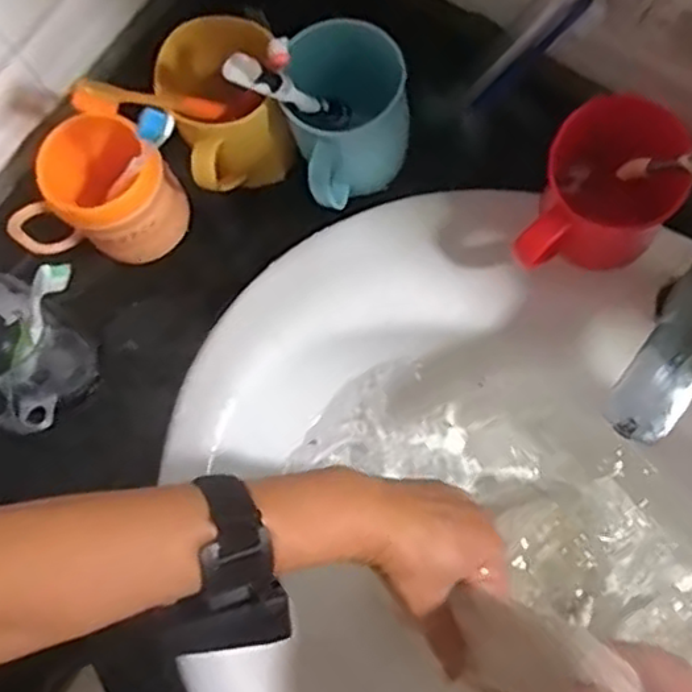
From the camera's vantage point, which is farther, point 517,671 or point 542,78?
point 542,78

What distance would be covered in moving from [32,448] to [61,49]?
0.897 ft

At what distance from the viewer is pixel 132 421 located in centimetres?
61.4

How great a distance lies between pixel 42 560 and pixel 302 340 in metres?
0.259

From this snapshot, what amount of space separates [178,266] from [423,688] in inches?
17.05

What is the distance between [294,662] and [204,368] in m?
0.350

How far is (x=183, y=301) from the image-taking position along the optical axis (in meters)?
0.620

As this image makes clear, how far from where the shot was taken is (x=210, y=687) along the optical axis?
553 millimetres

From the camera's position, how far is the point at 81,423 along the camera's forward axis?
606mm

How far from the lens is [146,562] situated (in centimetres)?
38.3

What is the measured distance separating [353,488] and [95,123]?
1.016 feet

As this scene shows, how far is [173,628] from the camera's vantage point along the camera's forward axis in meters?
0.431

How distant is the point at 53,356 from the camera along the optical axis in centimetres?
61.2

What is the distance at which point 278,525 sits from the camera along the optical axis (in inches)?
16.67

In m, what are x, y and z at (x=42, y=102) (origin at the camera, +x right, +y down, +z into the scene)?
(-0.207, -0.169, 0.596)

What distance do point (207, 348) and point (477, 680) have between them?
284 mm

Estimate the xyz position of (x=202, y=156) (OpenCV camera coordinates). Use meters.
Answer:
(-0.091, -0.123, 0.546)

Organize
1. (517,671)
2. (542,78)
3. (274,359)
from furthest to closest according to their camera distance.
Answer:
(274,359) > (542,78) > (517,671)

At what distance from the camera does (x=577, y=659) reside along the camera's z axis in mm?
368

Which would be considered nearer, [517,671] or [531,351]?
[517,671]

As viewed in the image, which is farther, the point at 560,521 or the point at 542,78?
the point at 560,521

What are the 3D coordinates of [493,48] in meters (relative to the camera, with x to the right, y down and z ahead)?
(0.102, -0.203, 0.554)

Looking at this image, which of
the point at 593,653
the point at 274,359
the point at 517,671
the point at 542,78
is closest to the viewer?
the point at 593,653
